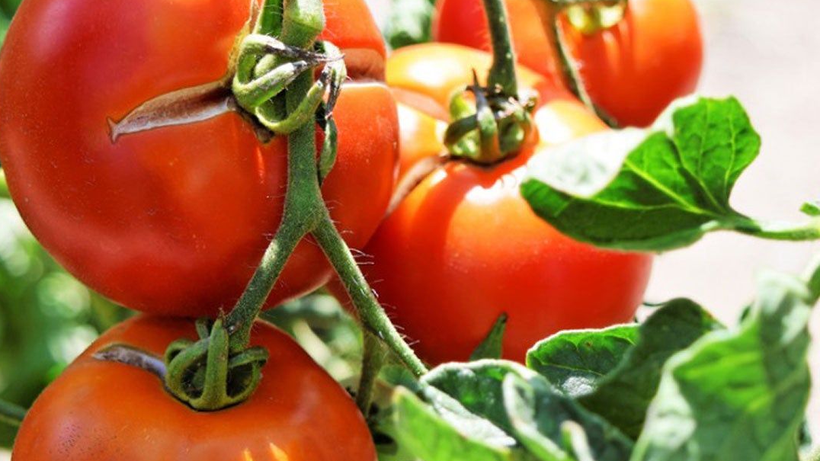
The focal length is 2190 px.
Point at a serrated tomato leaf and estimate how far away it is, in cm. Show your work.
Position in the image: (648, 180)
Endpoints: (531, 207), (758, 151)
Span in pixels = sqrt((758 - 531)**2 + (207 - 151)**2) = 234 px
Real span ~ 4.4 cm
Depth = focal length * real span / span in pixels = 2190 * 4.4 / 234 = 41.2 cm
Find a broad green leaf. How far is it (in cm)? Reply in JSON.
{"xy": [687, 423], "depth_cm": 35.5}
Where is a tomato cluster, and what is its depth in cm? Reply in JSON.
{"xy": [213, 214], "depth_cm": 43.2}
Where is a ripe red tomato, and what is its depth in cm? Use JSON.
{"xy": [190, 171], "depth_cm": 43.0}
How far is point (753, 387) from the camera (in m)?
0.360
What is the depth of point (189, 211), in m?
0.432
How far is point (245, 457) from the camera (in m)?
0.434
